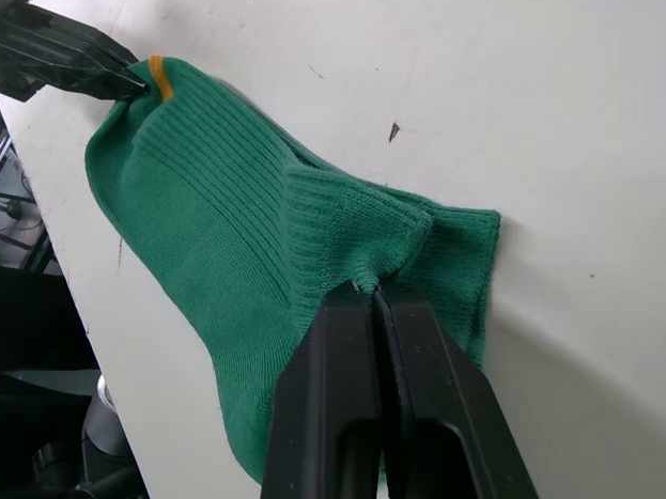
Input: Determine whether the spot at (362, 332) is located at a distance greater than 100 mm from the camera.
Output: nope
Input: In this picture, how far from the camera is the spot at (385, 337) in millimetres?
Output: 71 mm
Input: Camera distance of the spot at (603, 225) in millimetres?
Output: 101 mm
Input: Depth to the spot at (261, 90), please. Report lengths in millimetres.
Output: 183 mm
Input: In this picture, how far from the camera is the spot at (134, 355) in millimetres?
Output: 187 mm
